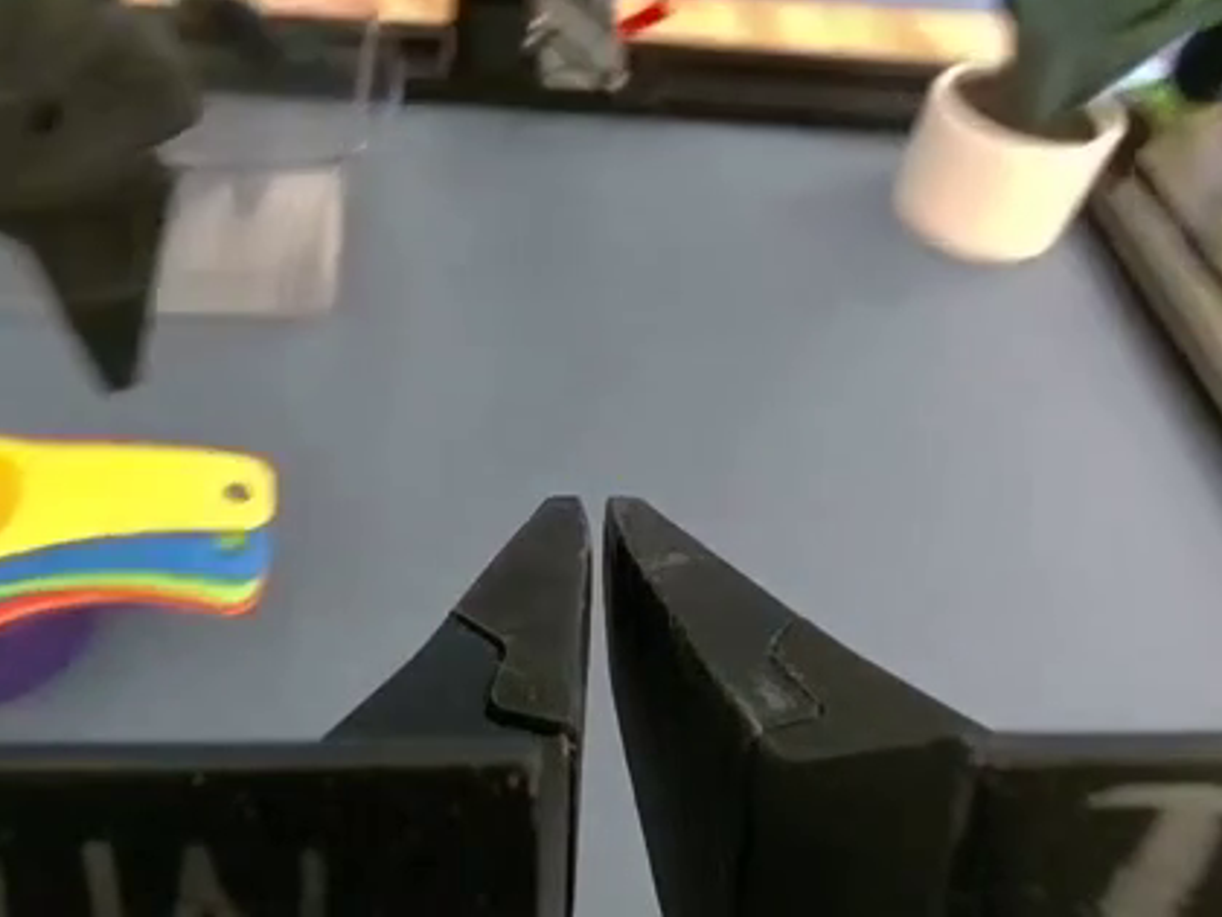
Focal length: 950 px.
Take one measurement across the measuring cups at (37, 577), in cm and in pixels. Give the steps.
True size ≈ 8.4 cm
Opposite edges: (37, 441), (37, 685)
Size in pixels = 685 − 441 = 244 px
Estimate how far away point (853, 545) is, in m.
0.40
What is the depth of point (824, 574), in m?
0.39
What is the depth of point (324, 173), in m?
0.55
